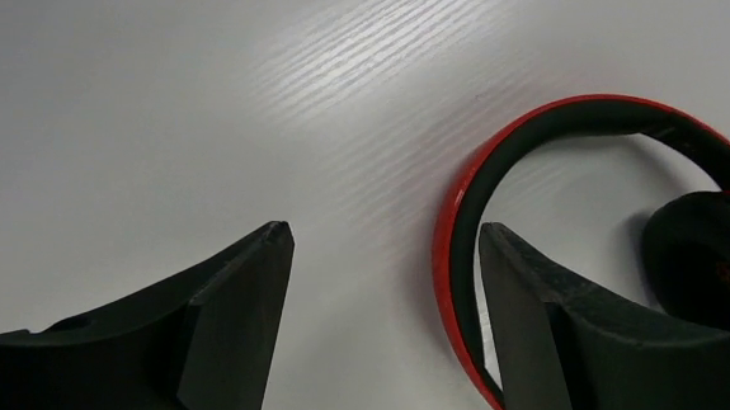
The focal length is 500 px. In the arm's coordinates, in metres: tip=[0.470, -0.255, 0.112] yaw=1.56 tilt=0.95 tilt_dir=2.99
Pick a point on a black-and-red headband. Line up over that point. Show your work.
Black-and-red headband: at (457, 246)
Spot straight below the gripper: (354, 219)
Error right in the picture ≈ 0.043 m
Error up in the picture ≈ -0.013 m
Picture right, in the arm's axes = (cos(yaw), sin(yaw)) = (cos(1.56), sin(1.56)) = (0.011, 1.000)
Picture up, in the arm's axes = (-sin(yaw), cos(yaw)) = (-1.000, 0.011)
Move = error right × picture right + error up × picture up = 0.043 × (0.011, 1.000) + (-0.013) × (-1.000, 0.011) = (0.013, 0.043) m
Goal = tip + move = (0.470, -0.255) + (0.013, 0.043) = (0.483, -0.212) m
Distance to move = √(0.013² + 0.043²) = 0.045 m
Lined up before the move (within 0.02 m)? 0.045 ≥ 0.02, so no
